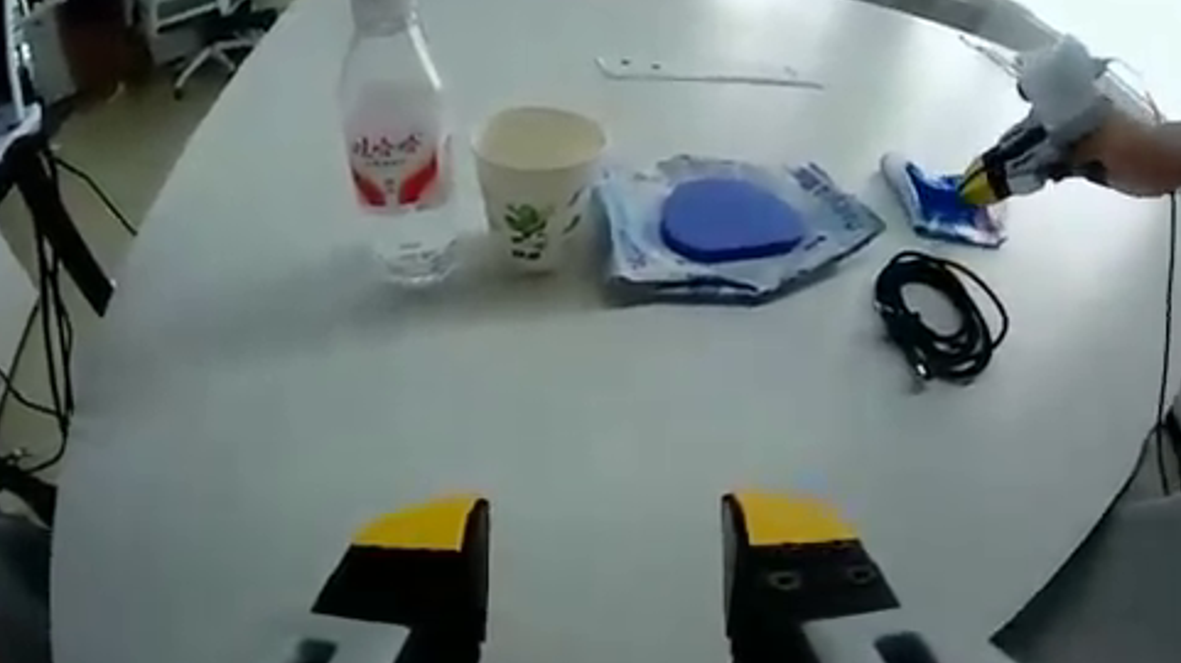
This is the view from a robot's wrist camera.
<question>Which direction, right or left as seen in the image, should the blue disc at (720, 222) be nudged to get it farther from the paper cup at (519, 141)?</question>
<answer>Right.</answer>
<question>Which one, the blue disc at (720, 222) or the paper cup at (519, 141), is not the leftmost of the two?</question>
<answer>The blue disc.</answer>
